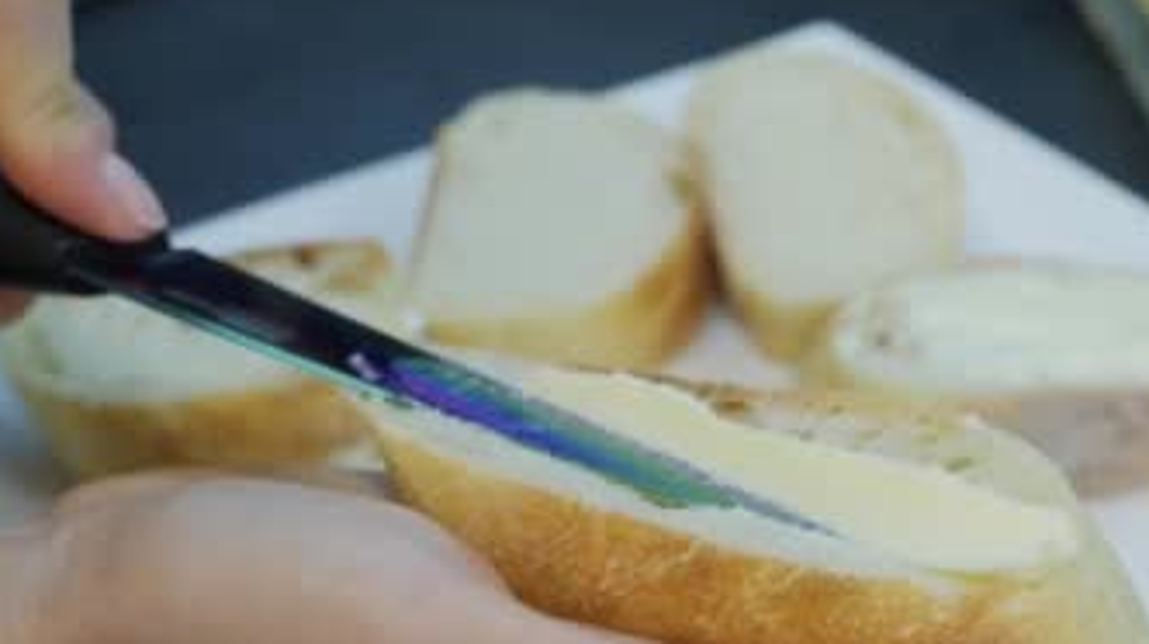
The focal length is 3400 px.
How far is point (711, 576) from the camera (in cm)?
43.0
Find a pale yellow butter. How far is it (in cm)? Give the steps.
Pixel: (825, 476)
Edge pixels: (527, 386), (1067, 552)
Span in the image = √((1067 - 527)² + (552 - 386)²) = 565 px
True span ≈ 7.2 cm
Depth = focal length × true span / span in the image = 3400 × 7.2 / 565 = 43.3 cm
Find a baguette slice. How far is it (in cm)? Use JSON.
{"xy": [853, 611], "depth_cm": 42.6}
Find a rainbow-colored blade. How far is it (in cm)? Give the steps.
Pixel: (403, 375)
Edge pixels: (77, 264), (818, 528)
Span in the image = √((818 - 77)² + (528 - 264)²) = 787 px
True span ≈ 10.5 cm
Depth = focal length × true span / span in the image = 3400 × 10.5 / 787 = 45.4 cm
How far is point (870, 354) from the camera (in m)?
0.571
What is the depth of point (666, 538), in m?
0.431
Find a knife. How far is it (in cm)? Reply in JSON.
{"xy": [181, 289], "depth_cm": 46.6}
